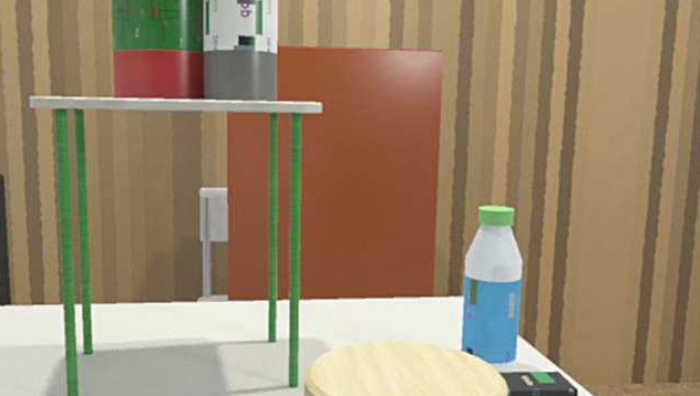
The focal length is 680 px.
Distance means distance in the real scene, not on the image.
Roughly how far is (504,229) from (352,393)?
400 millimetres

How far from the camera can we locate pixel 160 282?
261.3cm

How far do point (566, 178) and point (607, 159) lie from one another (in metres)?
0.18

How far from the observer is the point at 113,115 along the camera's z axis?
98.98 inches

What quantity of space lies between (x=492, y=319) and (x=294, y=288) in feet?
0.57

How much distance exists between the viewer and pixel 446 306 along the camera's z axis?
2.694ft

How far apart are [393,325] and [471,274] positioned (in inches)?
6.80

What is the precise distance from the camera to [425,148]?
5.446ft

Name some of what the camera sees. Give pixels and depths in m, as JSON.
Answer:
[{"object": "bottle", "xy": [492, 291], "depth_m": 0.587}]

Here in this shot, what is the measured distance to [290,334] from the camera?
0.56m

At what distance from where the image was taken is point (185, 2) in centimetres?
55.3

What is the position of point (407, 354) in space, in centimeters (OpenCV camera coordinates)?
(2.1, 5.9, 25.3)

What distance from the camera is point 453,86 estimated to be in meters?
2.65

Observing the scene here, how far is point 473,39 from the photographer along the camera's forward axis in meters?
2.63

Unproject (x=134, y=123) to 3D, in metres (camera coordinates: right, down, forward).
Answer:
(-0.804, -0.278, 2.526)
